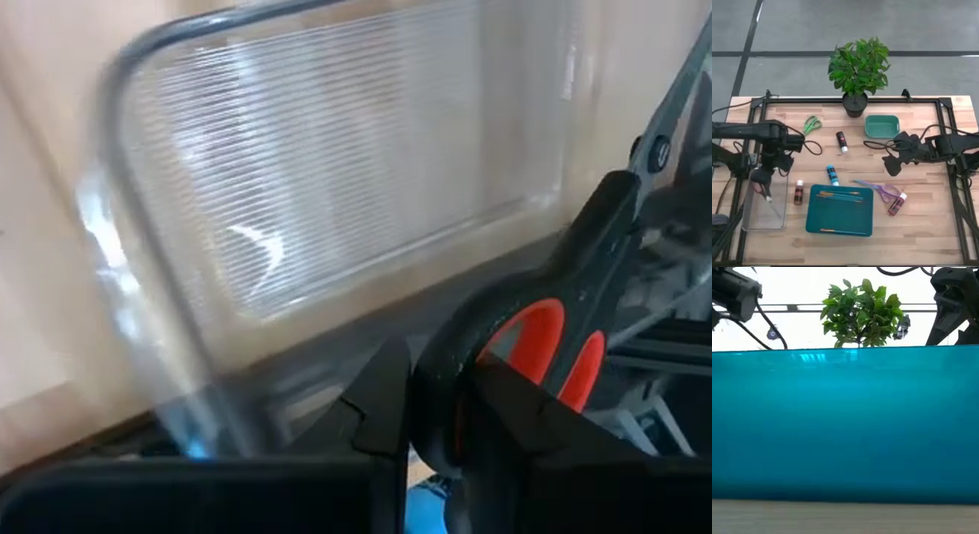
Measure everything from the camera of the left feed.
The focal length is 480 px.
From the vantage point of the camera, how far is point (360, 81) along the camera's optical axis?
0.676ft

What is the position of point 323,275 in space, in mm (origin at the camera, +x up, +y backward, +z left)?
(-4, -246, 16)

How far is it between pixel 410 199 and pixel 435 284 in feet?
0.204

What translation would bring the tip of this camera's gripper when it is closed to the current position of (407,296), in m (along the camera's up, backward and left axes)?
(0.003, -0.171, -0.013)

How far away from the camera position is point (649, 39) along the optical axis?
27.1 cm

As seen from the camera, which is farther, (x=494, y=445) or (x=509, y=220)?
(x=509, y=220)

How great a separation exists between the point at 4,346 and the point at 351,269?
0.150 metres

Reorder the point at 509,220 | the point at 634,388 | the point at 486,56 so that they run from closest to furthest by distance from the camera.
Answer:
the point at 486,56
the point at 509,220
the point at 634,388

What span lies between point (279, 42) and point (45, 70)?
3.09 inches

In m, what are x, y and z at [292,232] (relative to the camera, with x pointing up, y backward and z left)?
(0.016, -0.226, 0.029)

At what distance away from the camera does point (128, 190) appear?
0.189m

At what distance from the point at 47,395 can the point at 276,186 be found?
0.133 metres

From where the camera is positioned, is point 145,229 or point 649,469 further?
point 145,229

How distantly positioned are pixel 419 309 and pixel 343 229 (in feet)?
0.257

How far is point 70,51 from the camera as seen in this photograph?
161 mm

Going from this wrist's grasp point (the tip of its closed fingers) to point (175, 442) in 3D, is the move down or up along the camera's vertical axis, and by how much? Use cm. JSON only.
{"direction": "down", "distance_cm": 5.8}

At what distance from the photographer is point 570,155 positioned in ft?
0.941

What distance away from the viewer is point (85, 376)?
0.710ft

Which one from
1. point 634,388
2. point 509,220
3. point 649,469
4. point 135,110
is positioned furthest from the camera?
point 634,388

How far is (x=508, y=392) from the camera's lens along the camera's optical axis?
7.6 centimetres

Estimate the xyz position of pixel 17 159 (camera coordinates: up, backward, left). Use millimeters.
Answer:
(36, -169, 114)

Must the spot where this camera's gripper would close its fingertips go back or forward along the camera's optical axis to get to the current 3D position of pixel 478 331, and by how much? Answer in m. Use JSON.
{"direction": "back", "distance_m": 0.020}

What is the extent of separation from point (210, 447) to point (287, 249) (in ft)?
0.306

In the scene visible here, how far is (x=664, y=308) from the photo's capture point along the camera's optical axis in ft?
0.706

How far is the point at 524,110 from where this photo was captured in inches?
10.00

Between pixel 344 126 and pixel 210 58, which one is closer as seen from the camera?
pixel 210 58

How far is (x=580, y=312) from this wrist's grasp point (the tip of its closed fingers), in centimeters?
3.7
